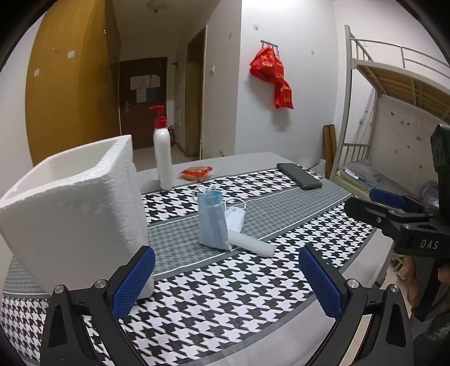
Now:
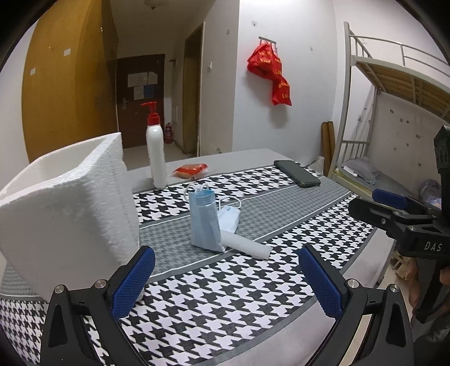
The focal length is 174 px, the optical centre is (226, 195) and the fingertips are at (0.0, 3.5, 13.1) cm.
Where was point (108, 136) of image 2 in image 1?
[119, 138]
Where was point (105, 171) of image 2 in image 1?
[121, 171]
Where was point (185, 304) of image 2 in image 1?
[194, 299]
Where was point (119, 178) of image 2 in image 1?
[131, 178]
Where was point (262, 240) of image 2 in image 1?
[266, 239]
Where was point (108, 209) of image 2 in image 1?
[125, 207]
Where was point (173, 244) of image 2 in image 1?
[181, 243]
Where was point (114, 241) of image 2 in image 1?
[129, 238]
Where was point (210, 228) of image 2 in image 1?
[217, 228]
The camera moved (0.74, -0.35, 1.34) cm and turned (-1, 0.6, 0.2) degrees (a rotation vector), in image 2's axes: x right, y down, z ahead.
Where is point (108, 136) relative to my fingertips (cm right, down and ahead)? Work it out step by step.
In image 1: (119, 138)
Lens distortion: too large to triangulate
Depth: about 19.8 cm
Right of the camera: about -17.0 cm
Down from the camera: about -8.7 cm
From the fingertips = (right, down, depth) - fingertips = (-17.0, -8.7, 19.8) - (0.0, 3.5, 13.1) = (-17.0, -12.2, 6.7) cm
Is that point where the fingertips would close? no
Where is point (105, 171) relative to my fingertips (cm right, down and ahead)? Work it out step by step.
In image 1: (121, 171)
Lens distortion: too large to triangulate
Depth: about 12.8 cm
Right of the camera: about -10.9 cm
Down from the camera: about -2.2 cm
From the fingertips = (right, down, depth) - fingertips = (-10.9, -2.2, 12.8) - (0.0, 3.5, 13.1) = (-10.9, -5.7, -0.3) cm
Is that point where the fingertips would close? no
